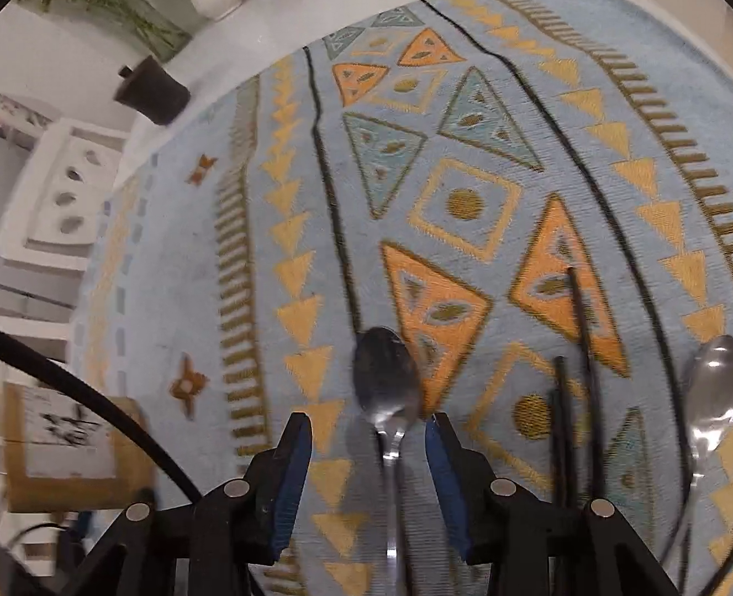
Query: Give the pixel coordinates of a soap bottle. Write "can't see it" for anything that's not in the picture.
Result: can't see it
